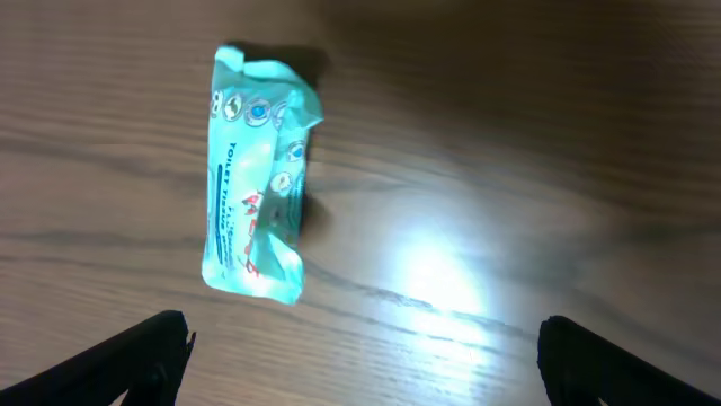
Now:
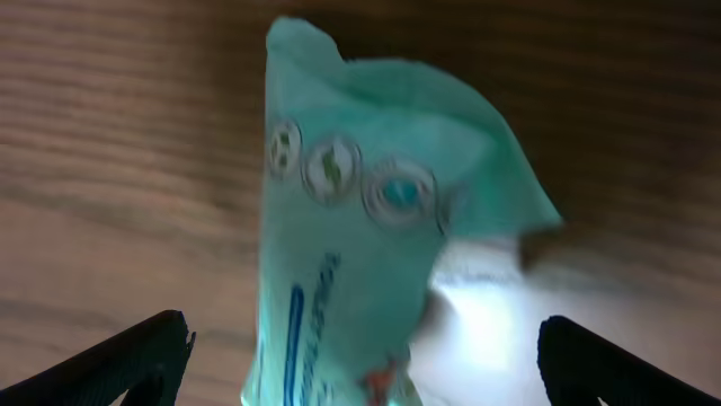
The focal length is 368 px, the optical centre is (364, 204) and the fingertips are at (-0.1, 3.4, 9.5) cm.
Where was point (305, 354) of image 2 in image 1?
[222, 197]
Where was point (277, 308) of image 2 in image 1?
[213, 179]
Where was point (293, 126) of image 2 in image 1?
[220, 91]
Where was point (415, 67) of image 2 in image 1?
[273, 62]
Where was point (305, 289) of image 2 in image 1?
[222, 164]
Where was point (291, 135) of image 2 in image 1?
[219, 95]
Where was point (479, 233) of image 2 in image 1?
[293, 126]
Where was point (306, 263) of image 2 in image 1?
[223, 150]
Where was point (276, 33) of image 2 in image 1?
[219, 53]
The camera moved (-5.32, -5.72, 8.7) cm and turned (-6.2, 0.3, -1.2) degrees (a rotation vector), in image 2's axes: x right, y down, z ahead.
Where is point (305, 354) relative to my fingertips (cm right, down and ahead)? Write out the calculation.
Same point in image 1: (222, 197)
Lens distortion: small
Without the rotation = (222, 197) rotated by (6.2, -0.3, 1.2) degrees = (219, 154)
Parallax in y = 154 - 354 = -200 px
Pixels from centre = 154 - 204 = -50 px
Depth = (focal length × move down - pixels from centre × move ahead) / parallax = (368 × (-5.72) - (-50) × 8.7) / (-200) = (-2104.96 - (-435)) / (-200) = -1669.96 / (-200) = 8.3 cm
Right of the camera = (x - centre x) × depth / focal length = (305 - 364) × 8.3 / 368 = -1.3 cm
Down from the camera = (y - centre y) × depth / focal length = (354 - 204) × 8.3 / 368 = 3.4 cm
Offset = (right, down, depth) - fingertips = (-1.3, 3.4, 8.3) - (-0.1, 3.4, 9.5) = (-1.2, 0.0, -1.2) cm
If I closed now, would that point be between the fingertips? yes
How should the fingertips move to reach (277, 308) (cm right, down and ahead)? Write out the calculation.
Same point in image 1: (213, 179)
Lens distortion: small
Without the rotation = (213, 179) rotated by (6.2, -0.3, 1.2) degrees = (210, 135)
Parallax in y = 135 - 308 = -173 px
Pixels from centre = 135 - 204 = -69 px
Depth = (focal length × move down - pixels from centre × move ahead) / parallax = (368 × (-5.72) - (-69) × 8.7) / (-173) = (-2104.96 - (-600.3)) / (-173) = -1504.66 / (-173) = 8.7 cm
Right of the camera = (x - centre x) × depth / focal length = (277 - 364) × 8.7 / 368 = -2.1 cm
Down from the camera = (y - centre y) × depth / focal length = (308 - 204) × 8.7 / 368 = 2.5 cm
Offset = (right, down, depth) - fingertips = (-2.1, 2.5, 8.7) - (-0.1, 3.4, 9.5) = (-2.0, -0.9, -0.8) cm
If I closed now, would that point be between the fingertips? maybe
